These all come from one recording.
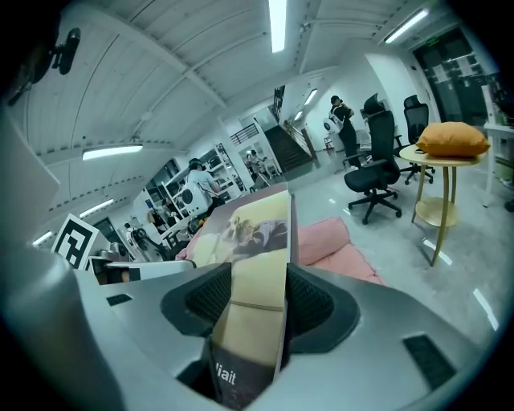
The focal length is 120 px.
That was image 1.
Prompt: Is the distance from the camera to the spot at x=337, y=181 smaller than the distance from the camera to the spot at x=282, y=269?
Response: no

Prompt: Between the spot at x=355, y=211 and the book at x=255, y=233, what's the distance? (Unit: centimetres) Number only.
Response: 166

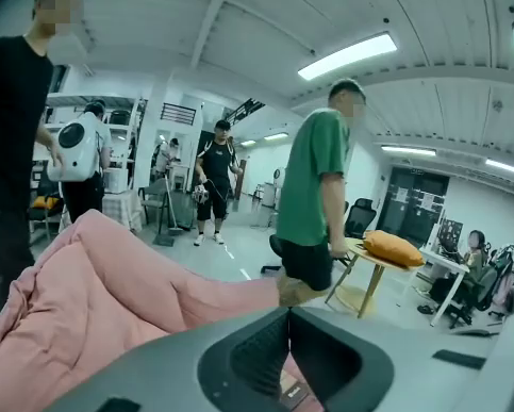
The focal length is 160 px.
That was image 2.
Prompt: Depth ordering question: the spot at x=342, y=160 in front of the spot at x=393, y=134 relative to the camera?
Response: yes

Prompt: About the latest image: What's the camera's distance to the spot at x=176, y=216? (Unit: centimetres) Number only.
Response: 268

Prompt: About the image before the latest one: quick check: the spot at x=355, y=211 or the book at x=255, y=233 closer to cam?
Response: book at x=255, y=233

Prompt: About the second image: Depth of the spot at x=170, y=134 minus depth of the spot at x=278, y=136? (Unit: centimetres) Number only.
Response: 175

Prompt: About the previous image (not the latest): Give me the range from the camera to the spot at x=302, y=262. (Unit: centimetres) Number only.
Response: 53

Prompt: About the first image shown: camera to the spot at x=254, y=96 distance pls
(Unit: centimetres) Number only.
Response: 235

